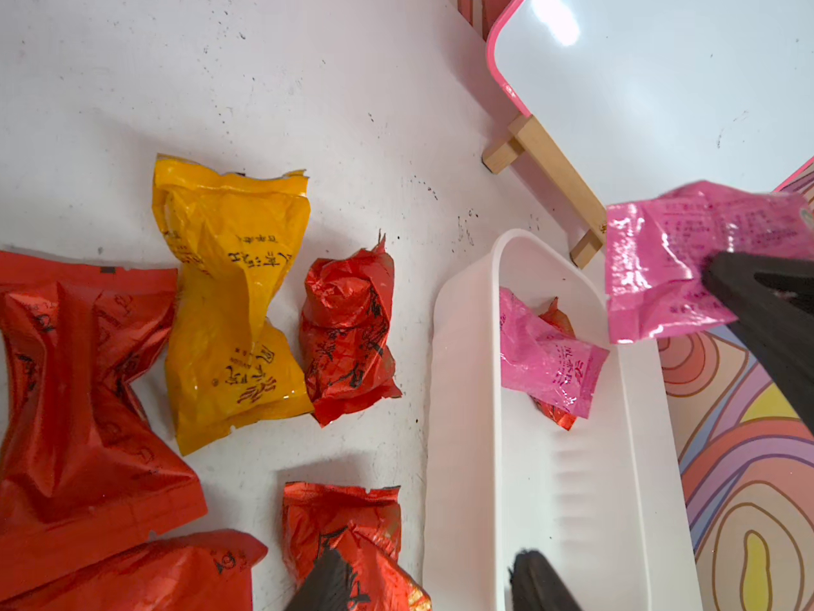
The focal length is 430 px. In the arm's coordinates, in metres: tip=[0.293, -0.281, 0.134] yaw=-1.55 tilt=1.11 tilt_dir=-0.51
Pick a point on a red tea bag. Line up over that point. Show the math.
Red tea bag: at (347, 311)
Where the gripper would land: (257, 561)
Error right in the picture ≈ 0.027 m
Error up in the picture ≈ 0.099 m
Picture right, in the arm's axes = (cos(yaw), sin(yaw)) = (cos(-1.55), sin(-1.55)) = (0.021, -1.000)
Picture up, in the arm's axes = (-sin(yaw), cos(yaw)) = (1.000, 0.021)
Move = error right × picture right + error up × picture up = 0.027 × (0.021, -1.000) + 0.099 × (1.000, 0.021) = (0.100, -0.025) m
New position = tip + move = (0.293, -0.281) + (0.100, -0.025) = (0.393, -0.306) m
Distance to move = √(0.100² + (-0.025)²) = 0.103 m
Lined up to begin with (within 0.02 m)? 0.103 ≥ 0.02, so no
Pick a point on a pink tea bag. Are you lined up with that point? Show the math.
Pink tea bag: at (665, 235)
Where the gripper would land: (257, 561)
Error right in the picture ≈ 0.100 m
Error up in the picture ≈ 0.115 m
Picture right, in the arm's axes = (cos(yaw), sin(yaw)) = (cos(-1.55), sin(-1.55)) = (0.021, -1.000)
Picture up, in the arm's axes = (-sin(yaw), cos(yaw)) = (1.000, 0.021)
Move = error right × picture right + error up × picture up = 0.100 × (0.021, -1.000) + 0.115 × (1.000, 0.021) = (0.117, -0.098) m
New position = tip + move = (0.293, -0.281) + (0.117, -0.098) = (0.410, -0.379) m
Distance to move = √(0.117² + (-0.098)²) = 0.153 m
Lined up (within 0.02 m)? 0.153 ≥ 0.02, so no
